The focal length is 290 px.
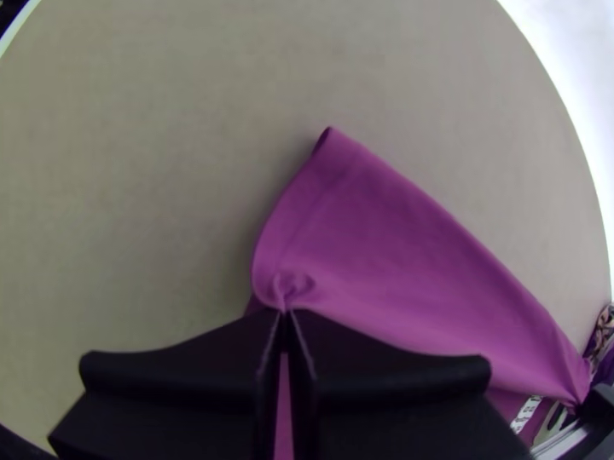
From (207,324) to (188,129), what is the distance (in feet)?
0.328

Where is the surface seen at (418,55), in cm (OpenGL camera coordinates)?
(7.2, 11.0, -15.3)

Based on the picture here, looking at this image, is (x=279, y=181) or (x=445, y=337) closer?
(x=279, y=181)

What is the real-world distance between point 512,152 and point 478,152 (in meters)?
0.048

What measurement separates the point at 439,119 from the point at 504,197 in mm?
87

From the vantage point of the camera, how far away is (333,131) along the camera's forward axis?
5.58 inches

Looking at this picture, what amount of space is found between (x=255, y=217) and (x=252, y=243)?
0.042ft

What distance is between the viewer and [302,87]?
0.137 metres

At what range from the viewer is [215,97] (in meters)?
0.126

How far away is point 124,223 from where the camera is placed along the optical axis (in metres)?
0.123

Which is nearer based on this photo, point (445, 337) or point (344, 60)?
point (344, 60)

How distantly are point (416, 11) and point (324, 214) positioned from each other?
0.510 ft

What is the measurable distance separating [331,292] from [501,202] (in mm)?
153

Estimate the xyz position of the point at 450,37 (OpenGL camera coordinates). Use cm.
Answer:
(10.6, 13.7, -15.8)

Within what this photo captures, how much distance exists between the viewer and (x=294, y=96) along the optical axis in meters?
0.137

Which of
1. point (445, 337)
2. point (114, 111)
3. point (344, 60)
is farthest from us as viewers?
point (445, 337)

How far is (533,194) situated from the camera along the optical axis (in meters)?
0.205

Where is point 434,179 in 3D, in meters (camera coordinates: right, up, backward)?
(0.079, 0.031, -0.168)

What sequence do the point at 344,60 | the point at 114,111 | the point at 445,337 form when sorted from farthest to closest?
the point at 445,337, the point at 344,60, the point at 114,111

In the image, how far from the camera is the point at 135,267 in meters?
0.127

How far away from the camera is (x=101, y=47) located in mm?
102

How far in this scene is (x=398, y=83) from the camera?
0.152 m

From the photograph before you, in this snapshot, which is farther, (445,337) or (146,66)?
(445,337)
